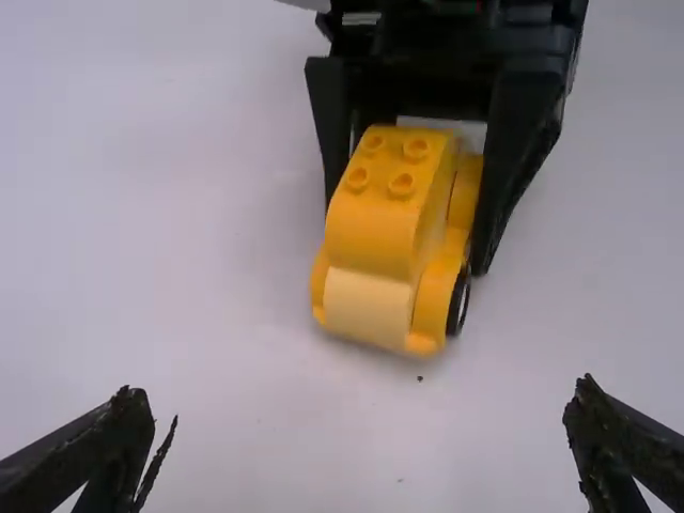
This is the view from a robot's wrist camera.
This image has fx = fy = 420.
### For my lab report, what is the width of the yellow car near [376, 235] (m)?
0.055

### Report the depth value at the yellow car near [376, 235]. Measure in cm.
13.6

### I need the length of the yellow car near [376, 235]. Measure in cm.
8.1

